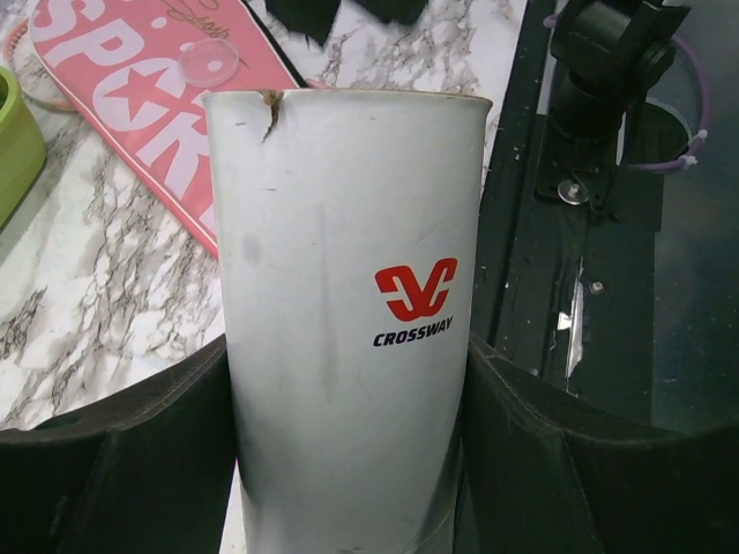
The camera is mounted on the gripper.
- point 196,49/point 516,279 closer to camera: Point 516,279.
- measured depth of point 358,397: 9.3 centimeters.
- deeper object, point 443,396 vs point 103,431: Point 443,396.
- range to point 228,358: 11.6 centimeters.
